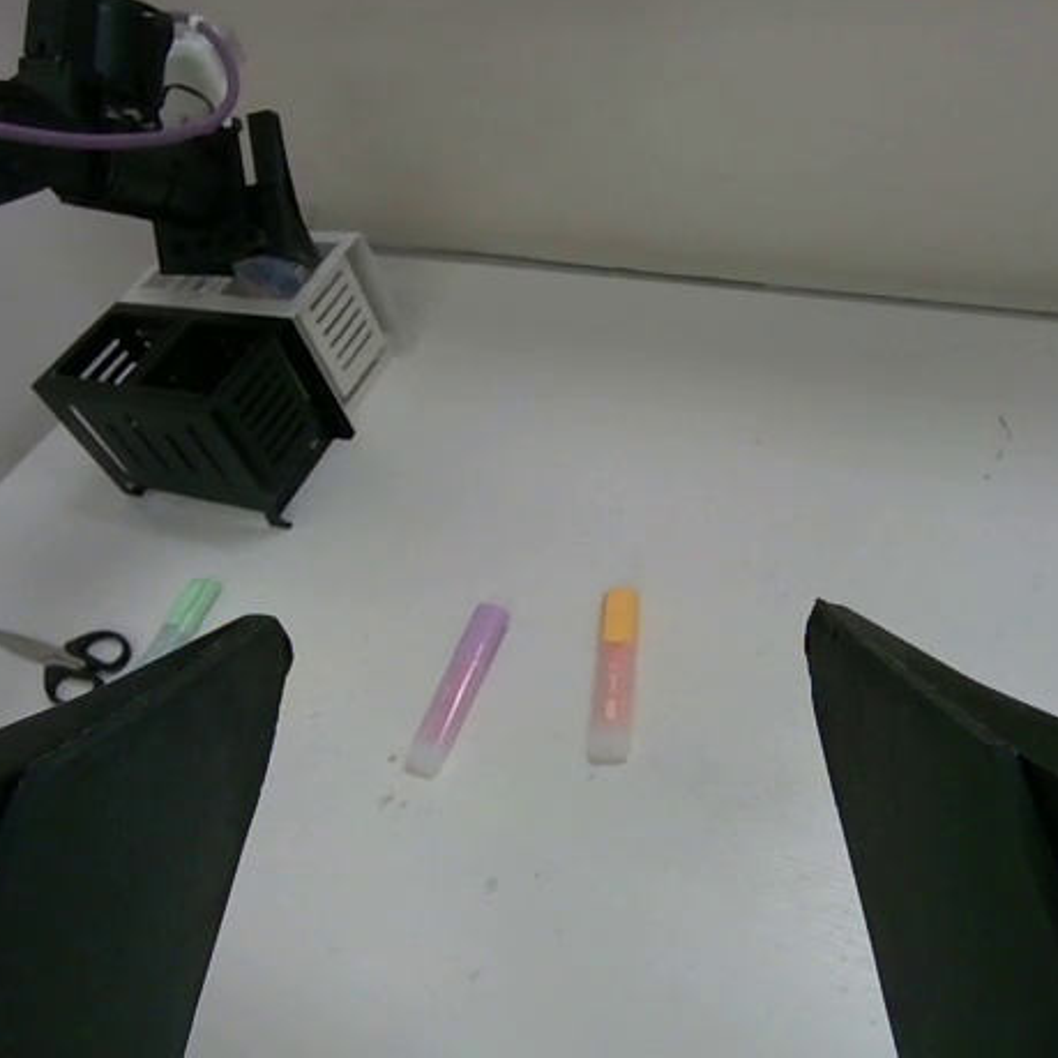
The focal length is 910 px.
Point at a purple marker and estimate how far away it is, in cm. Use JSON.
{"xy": [475, 648], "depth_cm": 60.6}
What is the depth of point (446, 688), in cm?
59.4
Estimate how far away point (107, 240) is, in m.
0.947
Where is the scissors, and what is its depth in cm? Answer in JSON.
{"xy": [67, 664], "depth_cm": 67.6}
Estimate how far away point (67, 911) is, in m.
0.086
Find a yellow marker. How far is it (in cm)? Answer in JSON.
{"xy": [609, 736], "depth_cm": 54.7}
